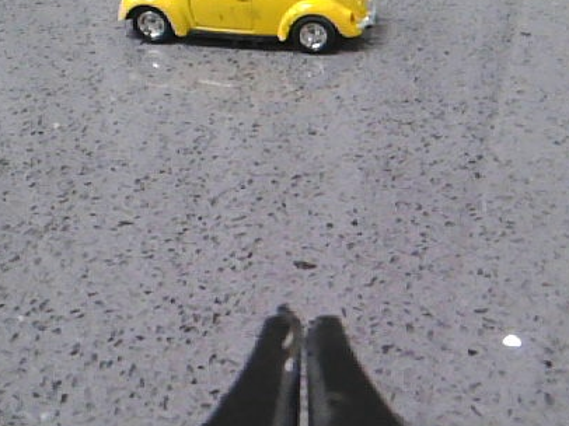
distance from camera to the point at (199,188)?
1: 219 millimetres
2: 131 millimetres
Answer:
1
how much farther is the point at (18,55) compared to the point at (363,205)
1: 75 millimetres
2: 39 millimetres
Answer:
1
What distance is the point at (2,117) from the camera at?
1: 381 millimetres
2: 251 millimetres
Answer:
2
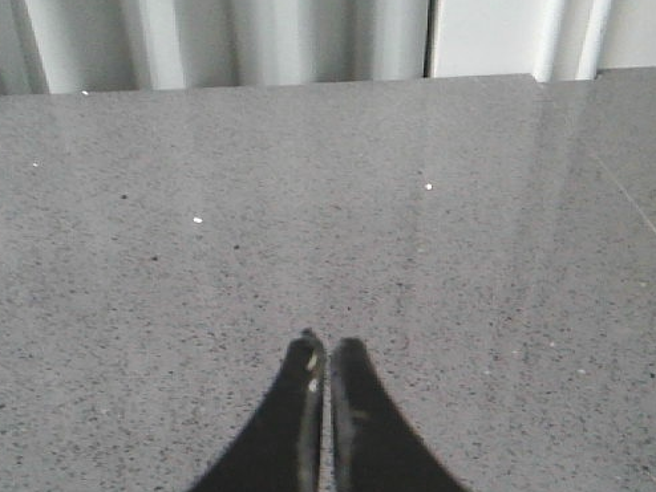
distance from camera to the point at (515,76)?
1: 724 millimetres
2: 1244 millimetres
3: 2137 millimetres
Answer:
1
how much farther is the point at (144,169) compared to the point at (234,326)
1: 156 millimetres
2: 47 millimetres
3: 85 millimetres
Answer:
1
What distance is the point at (280,341) from the camera at?
1: 190 millimetres
2: 87 millimetres
3: 911 millimetres
4: 416 millimetres
Answer:
4
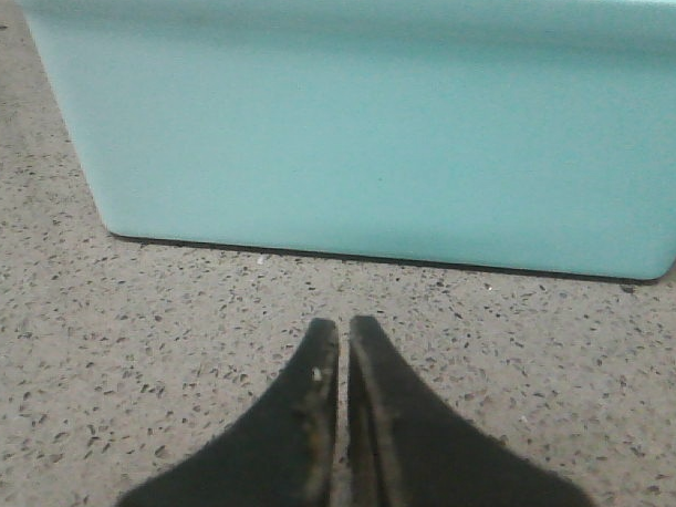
distance from camera to the point at (284,316)?
1: 194 millimetres
2: 19 millimetres
3: 89 millimetres
4: 41 millimetres
Answer:
1
What distance is the point at (60,347) from the camera at?
1: 181 millimetres
2: 100 millimetres
Answer:
1
